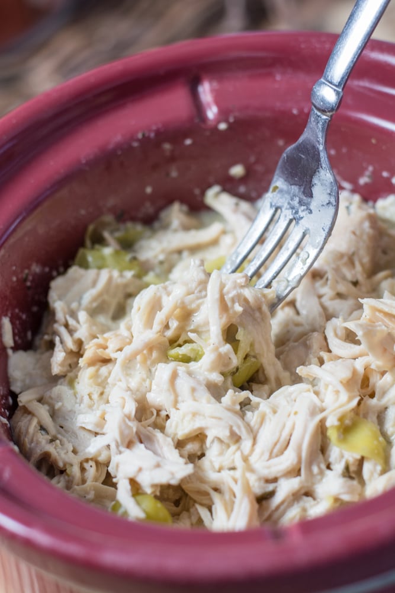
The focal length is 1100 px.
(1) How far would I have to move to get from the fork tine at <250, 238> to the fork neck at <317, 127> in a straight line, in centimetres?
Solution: ~5.3 cm
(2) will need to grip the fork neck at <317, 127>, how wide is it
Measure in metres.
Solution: ~0.009 m
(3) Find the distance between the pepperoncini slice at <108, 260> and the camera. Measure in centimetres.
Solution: ~47.6 cm
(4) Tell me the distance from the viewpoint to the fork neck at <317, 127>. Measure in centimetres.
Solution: ~42.9 cm
